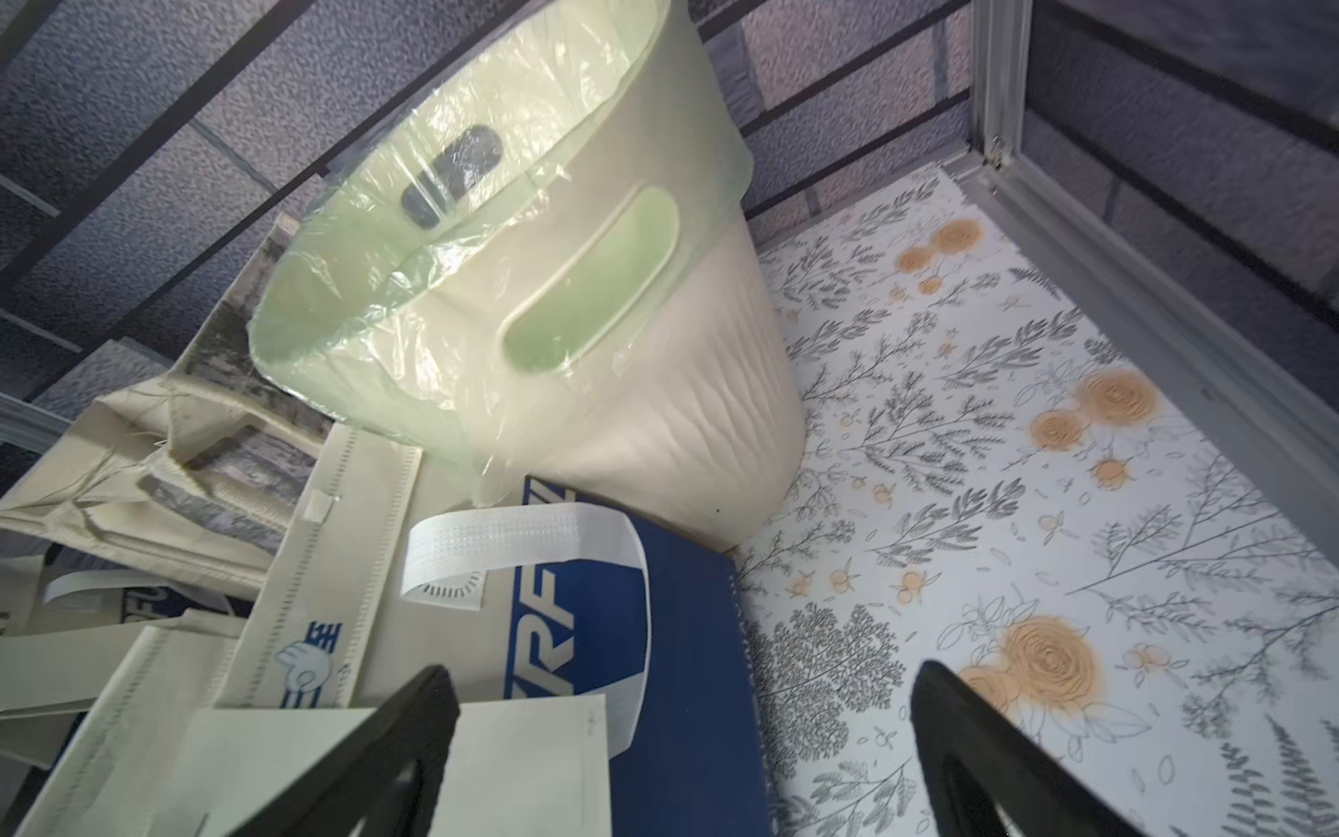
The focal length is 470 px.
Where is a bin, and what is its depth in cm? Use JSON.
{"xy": [513, 306], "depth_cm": 16.7}
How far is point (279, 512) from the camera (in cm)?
32.4
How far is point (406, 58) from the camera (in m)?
0.424
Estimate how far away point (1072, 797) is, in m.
0.063
